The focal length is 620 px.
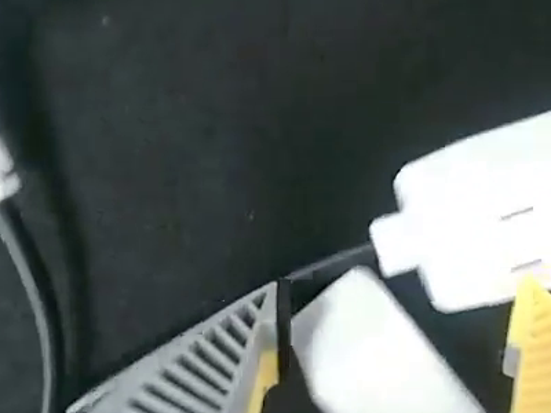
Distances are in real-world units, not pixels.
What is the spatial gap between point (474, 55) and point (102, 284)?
83 millimetres

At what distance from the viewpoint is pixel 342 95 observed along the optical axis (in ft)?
0.379

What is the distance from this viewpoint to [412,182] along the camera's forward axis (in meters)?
0.109

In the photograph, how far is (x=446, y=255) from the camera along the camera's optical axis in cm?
10.8

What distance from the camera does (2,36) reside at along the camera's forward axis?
0.113 meters

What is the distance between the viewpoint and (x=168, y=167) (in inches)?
4.67

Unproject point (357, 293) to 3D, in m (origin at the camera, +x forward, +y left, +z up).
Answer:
(0.117, -0.015, -0.016)

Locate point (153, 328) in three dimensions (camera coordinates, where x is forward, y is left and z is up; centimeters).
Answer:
(12.7, 2.4, -2.4)

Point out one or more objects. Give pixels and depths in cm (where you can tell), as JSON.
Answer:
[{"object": "white plug", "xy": [390, 393]}, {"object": "socket block", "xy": [543, 214], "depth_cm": 10.3}]

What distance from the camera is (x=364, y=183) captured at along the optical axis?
4.72 inches

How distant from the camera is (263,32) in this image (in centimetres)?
11.2

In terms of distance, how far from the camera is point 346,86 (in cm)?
11.5

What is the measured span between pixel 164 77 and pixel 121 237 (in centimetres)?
3.2

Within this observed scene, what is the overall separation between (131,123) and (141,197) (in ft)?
0.046

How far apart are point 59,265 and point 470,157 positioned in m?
0.079
